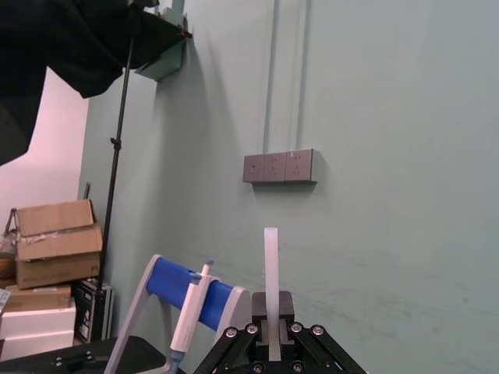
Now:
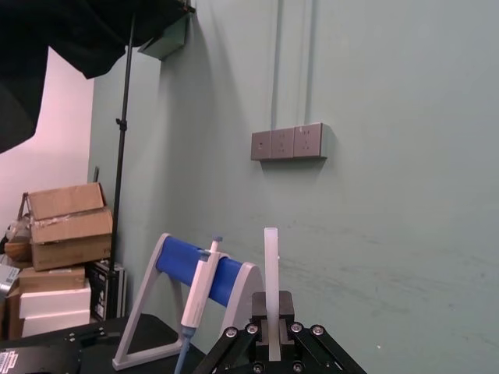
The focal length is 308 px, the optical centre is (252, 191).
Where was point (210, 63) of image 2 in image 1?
[205, 86]
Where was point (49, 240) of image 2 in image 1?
[35, 257]
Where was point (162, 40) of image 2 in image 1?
[159, 63]
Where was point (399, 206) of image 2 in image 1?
[386, 232]
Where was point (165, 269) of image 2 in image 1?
[155, 291]
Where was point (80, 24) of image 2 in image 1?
[80, 46]
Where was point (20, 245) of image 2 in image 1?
[4, 261]
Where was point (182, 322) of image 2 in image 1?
[171, 346]
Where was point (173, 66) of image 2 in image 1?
[169, 88]
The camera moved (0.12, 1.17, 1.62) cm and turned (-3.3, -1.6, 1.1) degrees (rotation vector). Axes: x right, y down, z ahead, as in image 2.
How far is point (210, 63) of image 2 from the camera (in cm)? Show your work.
In image 1: (205, 86)
Lens distortion: small
Without the rotation = (205, 86) rotated by (3.3, 1.6, -1.1) degrees = (211, 67)
Disparity in y = 67 − 63 = 4 px, too small to triangulate
Depth by eye ≈ 122.6 cm
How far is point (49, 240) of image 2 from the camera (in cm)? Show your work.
In image 1: (35, 257)
Lens distortion: small
Without the rotation = (35, 257) rotated by (3.3, 1.6, -1.1) degrees = (51, 242)
Disparity in x = 51 − 49 = 2 px, too small to triangulate
Depth by eye ≈ 158.7 cm
